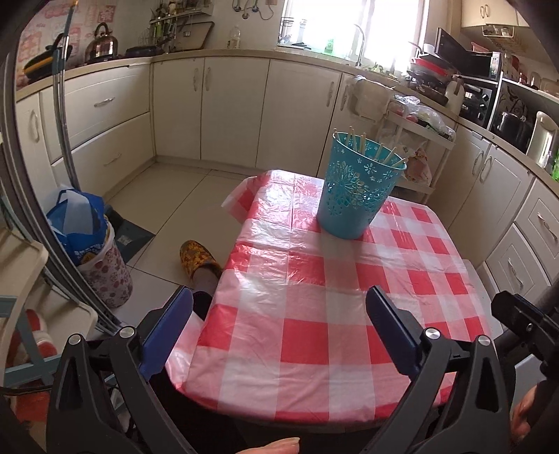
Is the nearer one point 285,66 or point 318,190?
point 318,190

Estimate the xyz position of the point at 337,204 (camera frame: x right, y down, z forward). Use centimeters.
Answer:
(9.7, -3.6, 34.1)

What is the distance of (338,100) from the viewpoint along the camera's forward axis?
941 millimetres

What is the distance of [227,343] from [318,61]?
1.163 m

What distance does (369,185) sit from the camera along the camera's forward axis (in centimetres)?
29.1

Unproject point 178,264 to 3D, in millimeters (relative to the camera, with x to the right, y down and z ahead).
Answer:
(-392, 147, 778)

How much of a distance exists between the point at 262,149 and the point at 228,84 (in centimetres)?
44.1

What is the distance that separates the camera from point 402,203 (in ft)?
1.692

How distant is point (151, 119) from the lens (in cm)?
110.1

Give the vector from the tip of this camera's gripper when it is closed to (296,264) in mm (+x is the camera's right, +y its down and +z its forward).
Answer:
(27, 21, 181)

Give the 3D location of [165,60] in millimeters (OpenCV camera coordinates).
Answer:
(-673, -991, 857)

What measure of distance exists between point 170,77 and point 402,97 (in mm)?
1257

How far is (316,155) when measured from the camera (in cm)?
116.9

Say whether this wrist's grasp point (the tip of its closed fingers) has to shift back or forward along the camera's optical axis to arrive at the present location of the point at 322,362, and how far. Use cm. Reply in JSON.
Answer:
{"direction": "forward", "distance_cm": 7.2}

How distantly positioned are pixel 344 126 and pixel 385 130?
0.738ft

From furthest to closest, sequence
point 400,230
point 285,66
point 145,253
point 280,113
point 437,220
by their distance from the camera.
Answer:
point 280,113 → point 285,66 → point 145,253 → point 437,220 → point 400,230

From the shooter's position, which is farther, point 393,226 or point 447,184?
point 447,184

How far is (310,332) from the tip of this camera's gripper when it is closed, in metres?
0.141

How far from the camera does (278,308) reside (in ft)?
0.820

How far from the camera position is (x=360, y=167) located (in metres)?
0.281

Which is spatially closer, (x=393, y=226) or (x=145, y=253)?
(x=393, y=226)

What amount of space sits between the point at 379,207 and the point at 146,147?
1.421 meters

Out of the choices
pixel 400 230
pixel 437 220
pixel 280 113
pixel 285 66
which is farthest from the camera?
pixel 280 113

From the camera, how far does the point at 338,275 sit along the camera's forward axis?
310 mm

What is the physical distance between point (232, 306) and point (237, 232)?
0.743 meters

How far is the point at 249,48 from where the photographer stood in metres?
1.165

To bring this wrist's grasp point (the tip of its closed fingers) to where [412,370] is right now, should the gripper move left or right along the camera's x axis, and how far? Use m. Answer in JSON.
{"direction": "right", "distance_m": 0.051}
